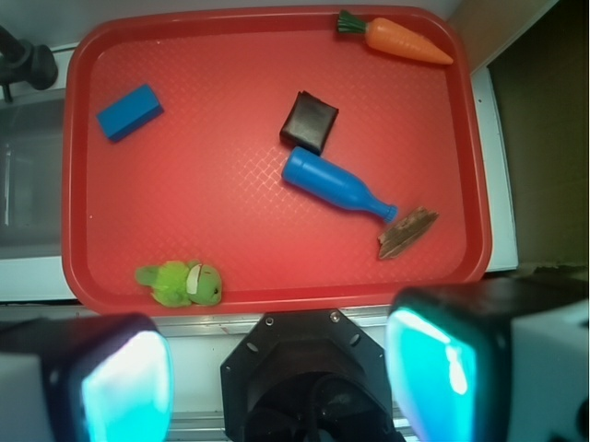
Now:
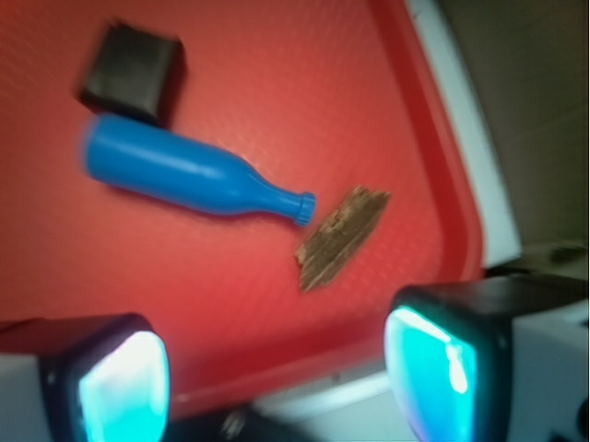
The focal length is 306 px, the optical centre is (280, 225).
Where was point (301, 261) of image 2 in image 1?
[382, 242]
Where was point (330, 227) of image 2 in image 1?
[401, 226]
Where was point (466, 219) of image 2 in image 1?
[484, 238]
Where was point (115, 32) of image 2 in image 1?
[301, 97]
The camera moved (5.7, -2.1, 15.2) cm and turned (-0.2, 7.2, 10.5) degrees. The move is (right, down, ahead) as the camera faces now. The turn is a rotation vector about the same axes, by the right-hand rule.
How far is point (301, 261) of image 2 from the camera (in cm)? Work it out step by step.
In image 1: (382, 242)
Lens distortion: small
Without the rotation = (382, 242) rotated by (0.2, -7.2, -10.5) degrees = (342, 226)
Parallax in x = 342 - 301 = 41 px
Pixels from centre = 342 - 280 = 62 px
Depth = (focal length * move right - pixels from centre * move ahead) / parallax = (306 * 5.7 - 62 * 15.2) / 41 = (1744.2 - 942.4) / 41 = 801.8 / 41 = 19.6 cm
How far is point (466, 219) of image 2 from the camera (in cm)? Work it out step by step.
In image 1: (484, 238)
Lens distortion: too large to triangulate
Depth by eye: about 20.2 cm
